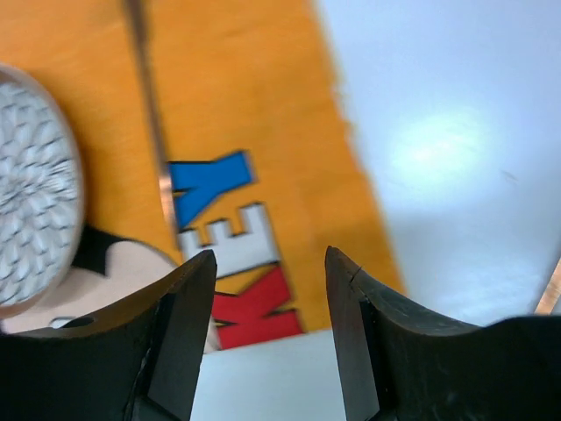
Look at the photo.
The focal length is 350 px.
Input: Figure out the distance from the fingertips to the knife at (149, 114). (Unit: inches) No need to be exact. Tell me briefly.
Output: Estimated at 7 inches.
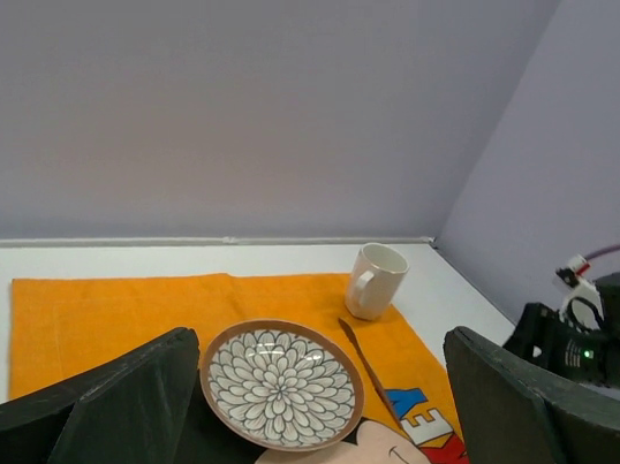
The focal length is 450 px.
Input: Figure out the distance from the fingertips to the cloth at (312, 461). (Unit: inches) No need to be exact. Tell me briefly.
Output: Estimated at 16 inches.
